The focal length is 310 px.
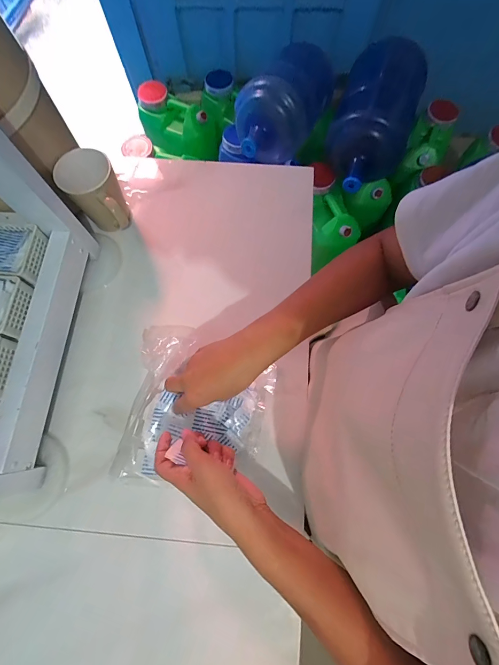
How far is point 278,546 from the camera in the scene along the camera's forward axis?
27.5 cm

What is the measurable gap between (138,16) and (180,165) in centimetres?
113.6

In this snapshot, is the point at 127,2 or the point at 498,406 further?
the point at 127,2

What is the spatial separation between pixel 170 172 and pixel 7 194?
264 mm

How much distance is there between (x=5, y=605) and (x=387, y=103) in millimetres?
1686

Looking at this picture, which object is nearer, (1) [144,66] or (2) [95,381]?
(2) [95,381]

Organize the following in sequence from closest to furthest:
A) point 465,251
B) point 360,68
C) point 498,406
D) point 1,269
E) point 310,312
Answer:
point 498,406 → point 465,251 → point 310,312 → point 1,269 → point 360,68

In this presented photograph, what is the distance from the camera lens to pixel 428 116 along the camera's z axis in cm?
136.7

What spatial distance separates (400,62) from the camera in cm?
103.3

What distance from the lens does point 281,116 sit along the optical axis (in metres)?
0.963

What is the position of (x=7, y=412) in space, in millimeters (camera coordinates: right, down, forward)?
(-278, 92, 352)

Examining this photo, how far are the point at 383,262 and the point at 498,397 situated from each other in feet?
0.721

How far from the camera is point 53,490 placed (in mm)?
399

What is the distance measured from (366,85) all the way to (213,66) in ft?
2.366

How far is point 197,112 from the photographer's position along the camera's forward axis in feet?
3.974

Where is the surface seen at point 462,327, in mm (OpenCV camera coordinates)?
(131, -3, 188)

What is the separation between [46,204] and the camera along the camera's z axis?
0.373 m

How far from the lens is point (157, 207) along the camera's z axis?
1.742ft

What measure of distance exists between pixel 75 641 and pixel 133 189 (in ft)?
2.098

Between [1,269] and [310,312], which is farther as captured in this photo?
[1,269]

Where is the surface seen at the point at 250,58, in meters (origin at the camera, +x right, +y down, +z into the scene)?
(0.006, -1.226, 1.370)

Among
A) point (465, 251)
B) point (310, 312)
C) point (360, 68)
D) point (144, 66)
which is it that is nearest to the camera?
point (465, 251)

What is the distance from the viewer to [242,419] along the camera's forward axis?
412 mm
